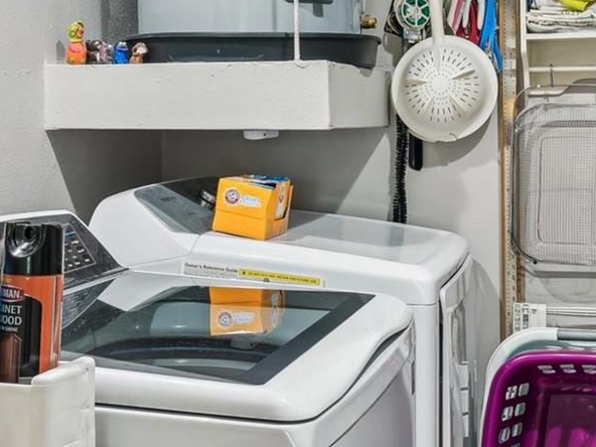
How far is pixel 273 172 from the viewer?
291 cm

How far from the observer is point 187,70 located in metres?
2.22

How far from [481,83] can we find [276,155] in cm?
67

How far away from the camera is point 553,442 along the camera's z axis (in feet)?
8.11

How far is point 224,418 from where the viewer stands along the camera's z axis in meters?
1.17

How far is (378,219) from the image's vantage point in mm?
2780

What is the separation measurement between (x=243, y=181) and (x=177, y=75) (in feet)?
0.96

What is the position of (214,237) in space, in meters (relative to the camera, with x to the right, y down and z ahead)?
(-0.18, 0.03, 2.10)

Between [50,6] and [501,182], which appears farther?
[501,182]

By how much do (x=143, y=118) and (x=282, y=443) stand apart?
4.12 feet

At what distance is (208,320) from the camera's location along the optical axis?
1.52 metres

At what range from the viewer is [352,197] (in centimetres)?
286

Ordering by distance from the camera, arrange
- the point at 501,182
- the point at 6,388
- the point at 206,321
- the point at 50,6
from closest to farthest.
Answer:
the point at 6,388 < the point at 206,321 < the point at 50,6 < the point at 501,182

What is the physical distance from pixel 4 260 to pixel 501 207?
189 centimetres

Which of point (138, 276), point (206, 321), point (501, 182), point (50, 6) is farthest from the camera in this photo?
point (501, 182)

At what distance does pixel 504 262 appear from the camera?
2.72 meters

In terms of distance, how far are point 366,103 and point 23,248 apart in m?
1.57

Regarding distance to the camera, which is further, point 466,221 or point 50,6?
point 466,221

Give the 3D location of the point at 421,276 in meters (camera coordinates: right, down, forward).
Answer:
(0.25, 0.10, 1.91)

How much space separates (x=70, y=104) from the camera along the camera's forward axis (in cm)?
229

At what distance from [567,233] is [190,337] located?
1555mm

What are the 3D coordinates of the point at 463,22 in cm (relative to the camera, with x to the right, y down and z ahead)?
(47, -57, 266)
